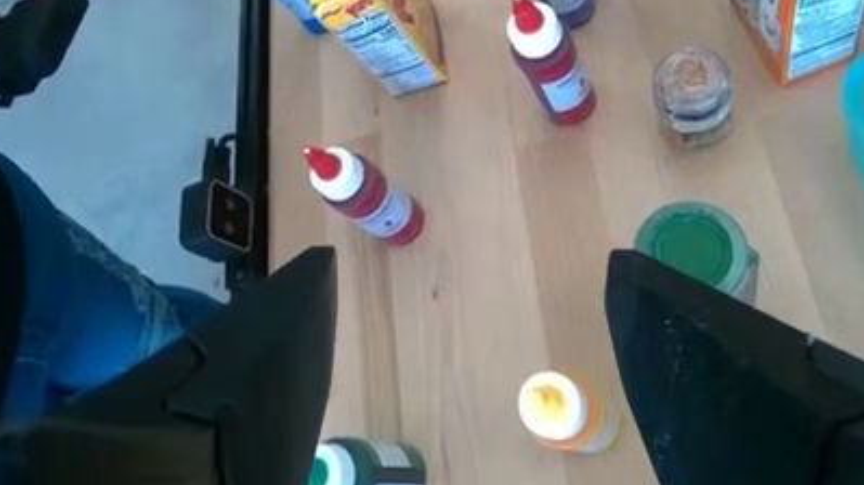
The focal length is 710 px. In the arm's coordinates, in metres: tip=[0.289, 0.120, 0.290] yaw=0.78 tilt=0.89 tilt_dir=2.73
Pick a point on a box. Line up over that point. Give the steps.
Box: pixel (369, 1)
Spot straight below the gripper: (680, 426)
Offset right in the image ~ -0.126 m
Offset up in the image ~ 0.228 m
Image right, in the arm's axes = (cos(yaw), sin(yaw)) = (cos(0.78), sin(0.78)) = (0.711, 0.703)
Image up, in the arm's axes = (-sin(yaw), cos(yaw)) = (-0.703, 0.711)
Move = offset right * image right + offset up * image up = -0.126 * (0.711, 0.703) + 0.228 * (-0.703, 0.711) = (-0.250, 0.074) m
Goal = tip + move = (0.289, 0.120) + (-0.250, 0.074) = (0.039, 0.194) m
Length of the move = sqrt((-0.250)**2 + 0.074**2) = 0.261 m
Already lined up (within 0.02 m)? 0.261 >= 0.02, so no
